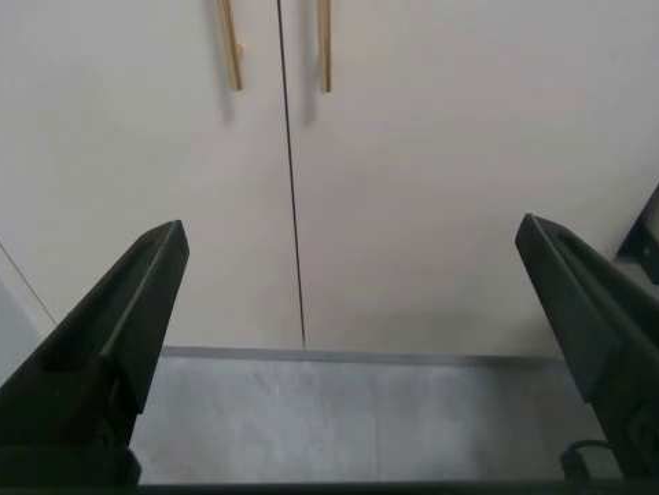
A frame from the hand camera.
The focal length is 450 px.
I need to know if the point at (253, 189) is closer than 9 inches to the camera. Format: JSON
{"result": false}
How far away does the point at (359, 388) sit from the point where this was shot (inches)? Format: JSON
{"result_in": 32.4}
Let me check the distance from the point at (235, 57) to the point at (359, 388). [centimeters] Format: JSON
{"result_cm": 62.1}
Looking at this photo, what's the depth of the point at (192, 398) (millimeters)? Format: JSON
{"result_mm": 809}
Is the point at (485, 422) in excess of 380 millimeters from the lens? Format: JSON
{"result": true}
